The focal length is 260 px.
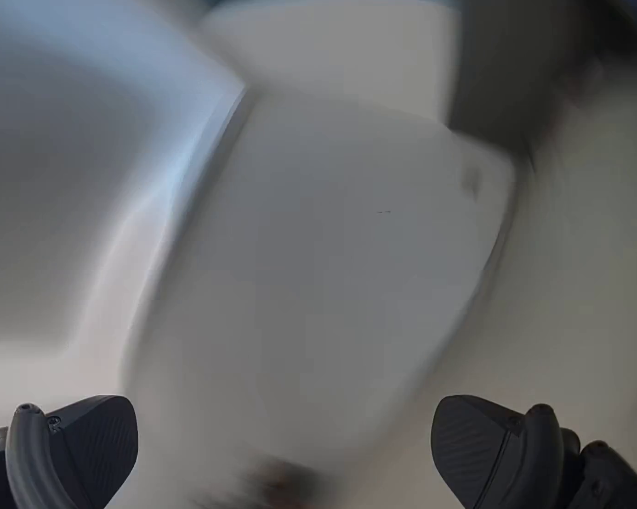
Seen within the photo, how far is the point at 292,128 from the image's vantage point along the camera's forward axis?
1691 millimetres

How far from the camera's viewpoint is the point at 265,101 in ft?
5.899

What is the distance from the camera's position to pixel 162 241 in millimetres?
1830

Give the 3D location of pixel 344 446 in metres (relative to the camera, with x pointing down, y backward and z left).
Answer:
(1.159, -1.299, -0.197)

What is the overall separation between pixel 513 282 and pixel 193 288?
189.1cm

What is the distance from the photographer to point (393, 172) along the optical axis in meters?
1.456

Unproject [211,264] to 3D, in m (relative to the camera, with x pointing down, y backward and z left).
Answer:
(0.066, -1.713, 0.746)

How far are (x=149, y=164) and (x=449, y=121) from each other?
198.4 cm

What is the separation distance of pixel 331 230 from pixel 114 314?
187.5cm

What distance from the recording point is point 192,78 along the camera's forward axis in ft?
4.878

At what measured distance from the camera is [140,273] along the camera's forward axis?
1.812m

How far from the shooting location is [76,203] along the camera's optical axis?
3.763 feet

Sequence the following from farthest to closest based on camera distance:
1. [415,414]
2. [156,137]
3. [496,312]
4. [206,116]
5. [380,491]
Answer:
[206,116], [156,137], [415,414], [496,312], [380,491]

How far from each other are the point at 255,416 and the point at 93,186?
187.4 centimetres

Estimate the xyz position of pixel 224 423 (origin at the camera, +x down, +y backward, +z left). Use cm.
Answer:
(120.7, -150.6, 63.7)

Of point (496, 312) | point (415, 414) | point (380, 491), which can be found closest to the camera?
point (380, 491)

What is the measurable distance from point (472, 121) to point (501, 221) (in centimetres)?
56.7

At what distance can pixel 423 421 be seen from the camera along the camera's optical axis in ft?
2.862

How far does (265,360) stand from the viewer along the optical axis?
1.506 meters

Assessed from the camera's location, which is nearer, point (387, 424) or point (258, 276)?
point (387, 424)

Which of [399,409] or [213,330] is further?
[213,330]

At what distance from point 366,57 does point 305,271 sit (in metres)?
1.251
